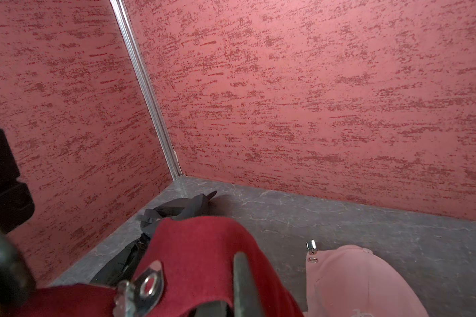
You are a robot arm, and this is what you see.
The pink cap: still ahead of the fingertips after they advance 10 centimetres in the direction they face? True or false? true
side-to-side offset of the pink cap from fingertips Lining my fingers up with the pink cap takes a sideways move of 21.4 centimetres to the right.
